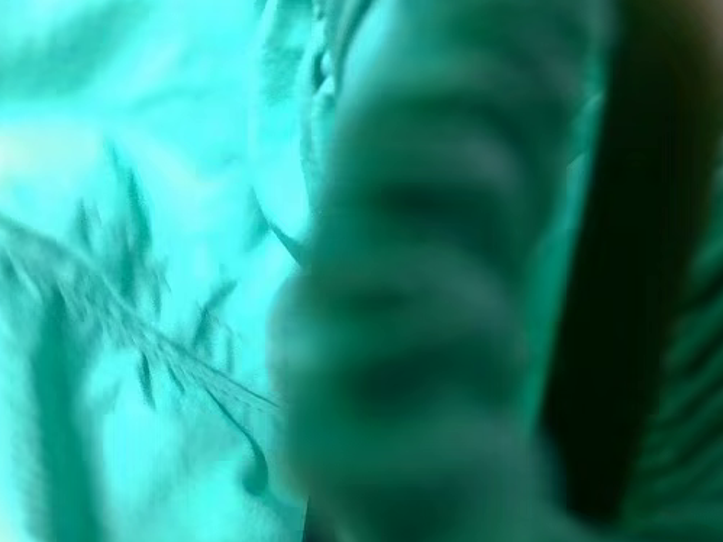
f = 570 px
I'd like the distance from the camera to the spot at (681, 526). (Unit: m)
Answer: approx. 0.069 m
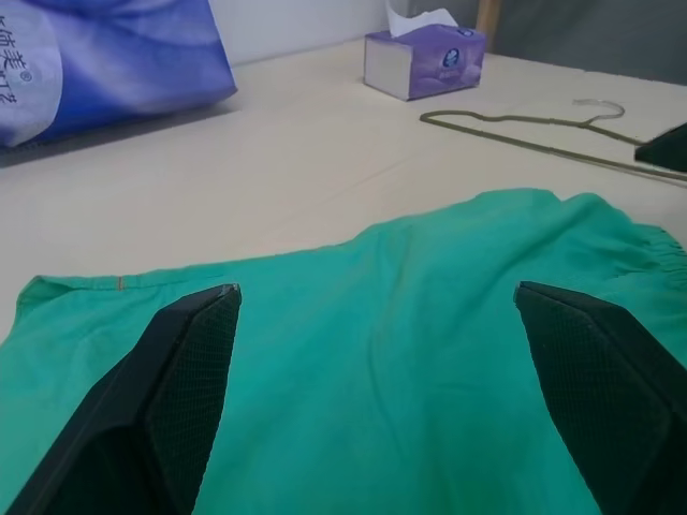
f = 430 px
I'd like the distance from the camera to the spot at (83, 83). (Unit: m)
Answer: approx. 0.353 m
